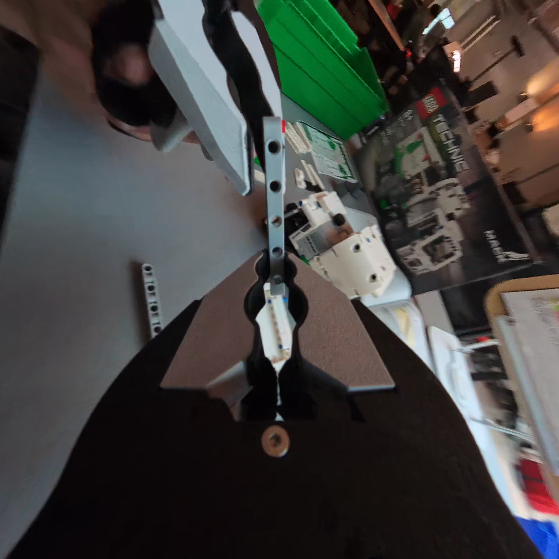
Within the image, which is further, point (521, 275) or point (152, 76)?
point (521, 275)

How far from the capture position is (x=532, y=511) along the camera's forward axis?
256.2 cm

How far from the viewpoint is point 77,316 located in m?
0.152

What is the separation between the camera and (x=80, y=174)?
0.181m

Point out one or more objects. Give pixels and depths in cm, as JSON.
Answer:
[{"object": "grey beam", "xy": [274, 193], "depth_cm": 11.0}]

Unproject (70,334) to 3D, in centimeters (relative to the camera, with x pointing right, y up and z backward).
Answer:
(-13.1, -3.4, -14.7)

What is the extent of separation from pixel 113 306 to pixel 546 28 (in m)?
8.020

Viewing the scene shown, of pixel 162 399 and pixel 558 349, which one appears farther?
pixel 558 349

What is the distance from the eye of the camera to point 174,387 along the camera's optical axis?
0.210ft

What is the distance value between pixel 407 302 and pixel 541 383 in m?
0.204

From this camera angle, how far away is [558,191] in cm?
447.0

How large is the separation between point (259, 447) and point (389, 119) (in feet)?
2.428

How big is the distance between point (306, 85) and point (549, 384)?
0.618m

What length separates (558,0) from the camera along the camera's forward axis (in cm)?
415.2

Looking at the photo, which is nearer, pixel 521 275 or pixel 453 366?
pixel 453 366

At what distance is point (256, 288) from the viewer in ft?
0.336

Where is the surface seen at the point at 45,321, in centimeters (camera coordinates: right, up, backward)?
(-14.1, -2.5, -14.2)

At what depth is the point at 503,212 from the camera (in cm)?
36.0
